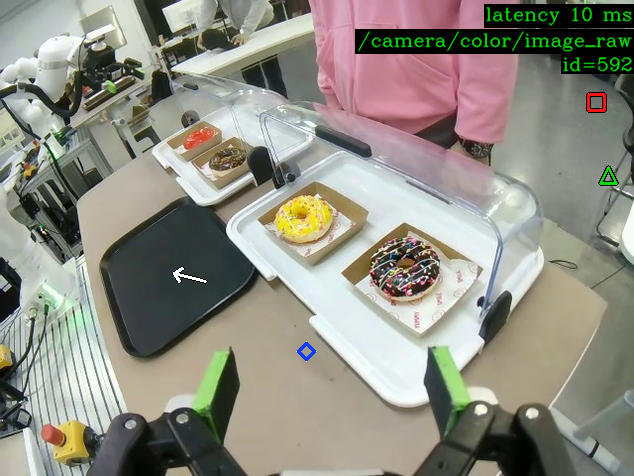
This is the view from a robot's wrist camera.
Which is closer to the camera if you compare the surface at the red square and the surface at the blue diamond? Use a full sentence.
Measured from the camera, the closer of the surface at the red square and the surface at the blue diamond is the surface at the blue diamond.

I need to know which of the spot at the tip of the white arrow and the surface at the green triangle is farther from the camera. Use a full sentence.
Ranking the spot at the tip of the white arrow and the surface at the green triangle by depth, the farther comes out as the surface at the green triangle.

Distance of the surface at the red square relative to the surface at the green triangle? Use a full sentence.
The surface at the green triangle and the surface at the red square are 1.112m apart.

